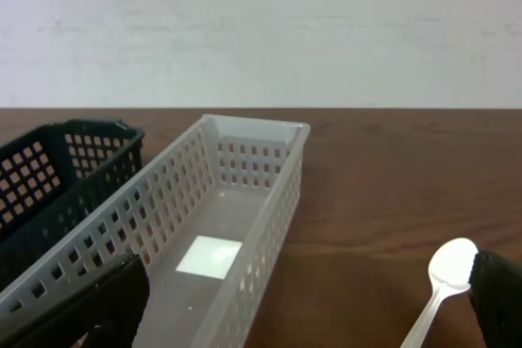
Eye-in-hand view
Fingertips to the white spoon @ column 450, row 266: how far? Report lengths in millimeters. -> 255 millimeters
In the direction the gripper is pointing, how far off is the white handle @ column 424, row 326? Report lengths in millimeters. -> 113 millimeters
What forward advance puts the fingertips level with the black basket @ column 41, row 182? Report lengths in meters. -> 0.244 meters
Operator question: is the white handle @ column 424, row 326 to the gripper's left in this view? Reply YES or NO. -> NO
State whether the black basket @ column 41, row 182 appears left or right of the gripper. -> left
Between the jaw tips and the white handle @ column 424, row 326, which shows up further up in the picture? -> the jaw tips
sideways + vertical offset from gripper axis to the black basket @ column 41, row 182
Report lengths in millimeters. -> 278 millimeters to the left, 106 millimeters down
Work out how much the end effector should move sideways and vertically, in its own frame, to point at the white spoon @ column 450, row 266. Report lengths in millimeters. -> 130 millimeters to the right, 145 millimeters down
